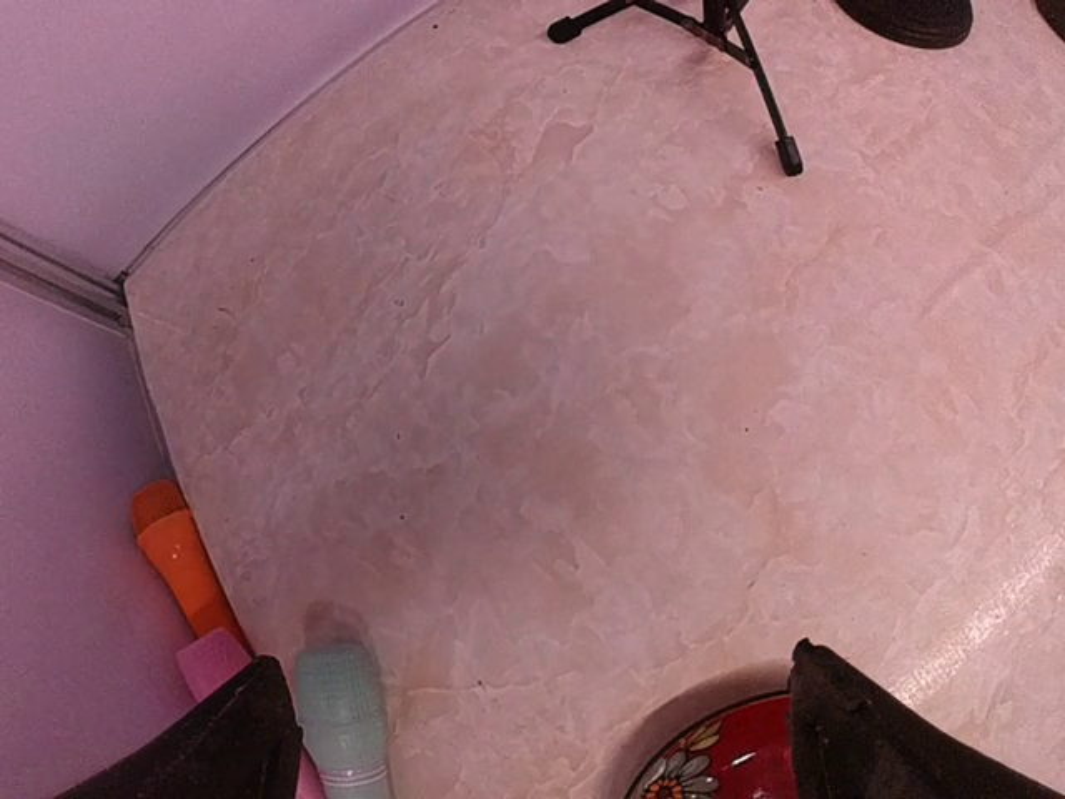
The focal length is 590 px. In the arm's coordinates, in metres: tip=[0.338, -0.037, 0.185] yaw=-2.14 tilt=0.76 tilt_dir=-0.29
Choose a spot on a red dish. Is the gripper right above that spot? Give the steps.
Red dish: pixel (734, 756)
Where the gripper would land: (638, 605)
Gap right in the picture ~ 0.043 m
Gap up in the picture ~ -0.075 m
Picture right, in the arm's axes = (cos(yaw), sin(yaw)) = (cos(-2.14), sin(-2.14)) = (-0.539, -0.842)
Picture up, in the arm's axes = (-sin(yaw), cos(yaw)) = (0.842, -0.539)
Move = gap right * picture right + gap up * picture up = 0.043 * (-0.539, -0.842) + (-0.075) * (0.842, -0.539) = (-0.086, 0.004) m
New position = tip + move = (0.338, -0.037) + (-0.086, 0.004) = (0.252, -0.033) m
Distance to move = sqrt((-0.086)**2 + 0.004**2) = 0.086 m
Lined up (within 0.02 m)? 0.086 >= 0.02, so no
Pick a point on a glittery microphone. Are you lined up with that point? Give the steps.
Glittery microphone: pixel (338, 683)
Where the gripper would land: (638, 605)
Gap right in the picture ~ -0.141 m
Gap up in the picture ~ -0.039 m
Picture right, in the arm's axes = (cos(yaw), sin(yaw)) = (cos(-2.14), sin(-2.14)) = (-0.539, -0.842)
Picture up, in the arm's axes = (-sin(yaw), cos(yaw)) = (0.842, -0.539)
Move = gap right * picture right + gap up * picture up = -0.141 * (-0.539, -0.842) + (-0.039) * (0.842, -0.539) = (0.043, 0.140) m
New position = tip + move = (0.338, -0.037) + (0.043, 0.140) = (0.381, 0.103) m
Distance to move = sqrt(0.043**2 + 0.140**2) = 0.146 m
Lined up (within 0.02 m)? 0.146 >= 0.02, so no
